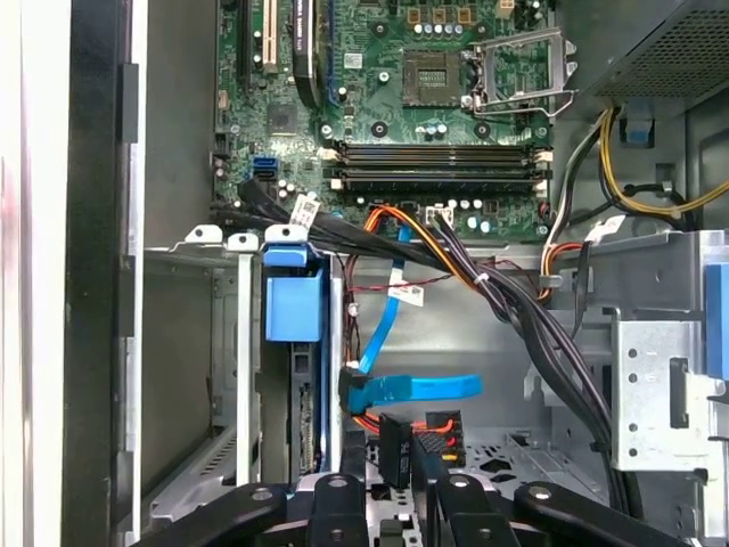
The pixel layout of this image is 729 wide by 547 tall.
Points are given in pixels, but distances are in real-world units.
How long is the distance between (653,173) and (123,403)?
375 mm

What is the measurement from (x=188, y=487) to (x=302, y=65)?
234 mm

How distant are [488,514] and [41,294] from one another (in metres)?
0.37

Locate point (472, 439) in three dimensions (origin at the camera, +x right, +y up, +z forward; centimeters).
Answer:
(8.2, -12.0, 33.6)

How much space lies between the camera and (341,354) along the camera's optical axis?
19.7cm

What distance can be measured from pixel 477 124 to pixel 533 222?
0.268ft

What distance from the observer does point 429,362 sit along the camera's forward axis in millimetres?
342

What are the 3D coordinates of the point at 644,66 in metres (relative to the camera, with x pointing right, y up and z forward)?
(0.164, 0.123, 0.260)

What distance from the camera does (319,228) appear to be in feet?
0.86

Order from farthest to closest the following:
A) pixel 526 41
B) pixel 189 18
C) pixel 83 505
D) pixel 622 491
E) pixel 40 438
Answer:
pixel 40 438 > pixel 526 41 > pixel 189 18 > pixel 622 491 > pixel 83 505

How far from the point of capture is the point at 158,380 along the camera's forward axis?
9.31 inches

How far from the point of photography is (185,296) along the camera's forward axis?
0.28m

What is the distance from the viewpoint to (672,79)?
0.898 ft

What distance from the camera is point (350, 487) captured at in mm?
108

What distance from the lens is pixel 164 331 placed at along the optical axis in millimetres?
249

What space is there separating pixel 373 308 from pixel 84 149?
21.7 cm

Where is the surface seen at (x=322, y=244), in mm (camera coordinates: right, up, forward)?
(-23, 20, 267)

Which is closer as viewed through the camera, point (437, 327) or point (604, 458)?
point (604, 458)

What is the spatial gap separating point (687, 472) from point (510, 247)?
18.2 centimetres

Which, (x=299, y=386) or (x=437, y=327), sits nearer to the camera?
(x=299, y=386)

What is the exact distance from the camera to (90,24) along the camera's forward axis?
171mm

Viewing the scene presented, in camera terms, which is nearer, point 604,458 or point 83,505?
point 83,505

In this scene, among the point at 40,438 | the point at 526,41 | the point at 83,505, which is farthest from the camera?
the point at 40,438
